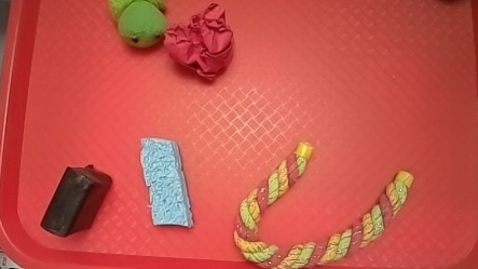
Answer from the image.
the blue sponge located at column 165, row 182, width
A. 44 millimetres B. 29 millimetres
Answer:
B
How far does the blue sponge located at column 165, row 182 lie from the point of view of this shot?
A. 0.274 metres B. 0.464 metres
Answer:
A
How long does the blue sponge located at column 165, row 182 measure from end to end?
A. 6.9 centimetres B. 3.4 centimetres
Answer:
A
